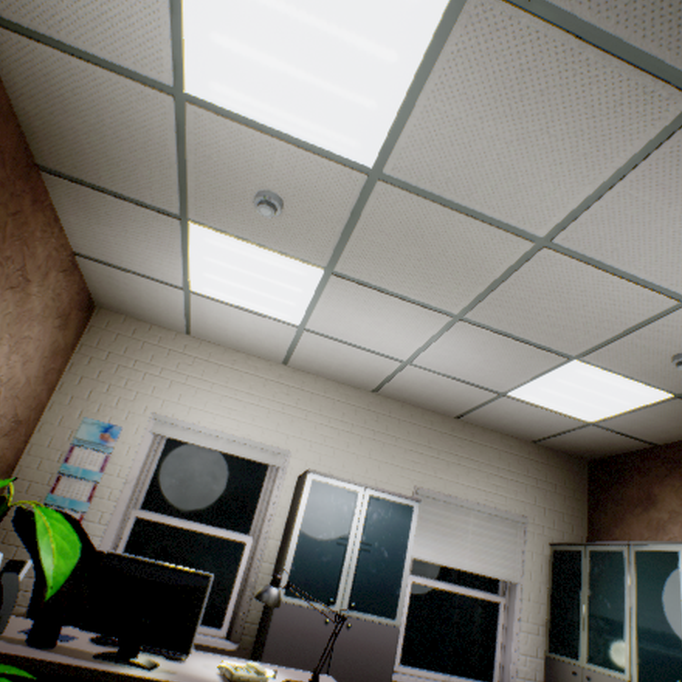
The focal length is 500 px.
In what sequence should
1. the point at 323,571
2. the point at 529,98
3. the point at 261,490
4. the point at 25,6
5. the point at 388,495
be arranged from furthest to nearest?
the point at 261,490 > the point at 388,495 > the point at 323,571 > the point at 25,6 > the point at 529,98

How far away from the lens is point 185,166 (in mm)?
2894

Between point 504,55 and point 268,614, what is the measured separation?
4.09 metres

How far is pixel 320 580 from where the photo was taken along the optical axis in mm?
4043

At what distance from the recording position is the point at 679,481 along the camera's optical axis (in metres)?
4.51

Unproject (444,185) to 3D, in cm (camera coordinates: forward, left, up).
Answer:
(253, -53, 79)

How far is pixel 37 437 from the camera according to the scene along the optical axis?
14.5 feet

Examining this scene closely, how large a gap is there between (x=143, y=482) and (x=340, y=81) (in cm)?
392

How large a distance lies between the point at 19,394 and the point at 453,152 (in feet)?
11.9

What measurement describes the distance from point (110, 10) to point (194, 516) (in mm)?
3943

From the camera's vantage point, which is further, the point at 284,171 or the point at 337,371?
the point at 337,371

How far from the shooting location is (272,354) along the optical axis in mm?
5043

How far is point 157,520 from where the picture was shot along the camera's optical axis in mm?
4501

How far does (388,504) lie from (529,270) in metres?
2.51

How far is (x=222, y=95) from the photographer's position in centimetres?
238

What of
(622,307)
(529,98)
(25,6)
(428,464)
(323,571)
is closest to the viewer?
(529,98)

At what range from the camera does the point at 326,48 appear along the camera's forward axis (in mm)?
2052

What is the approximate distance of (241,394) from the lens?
5022mm

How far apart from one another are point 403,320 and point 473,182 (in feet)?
4.95

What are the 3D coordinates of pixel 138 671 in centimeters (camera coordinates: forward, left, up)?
(209, 85, -141)

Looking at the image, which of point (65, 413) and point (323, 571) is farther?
point (65, 413)

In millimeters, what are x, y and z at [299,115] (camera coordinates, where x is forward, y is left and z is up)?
(2372, 186, 1050)

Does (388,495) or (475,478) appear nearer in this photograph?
(388,495)
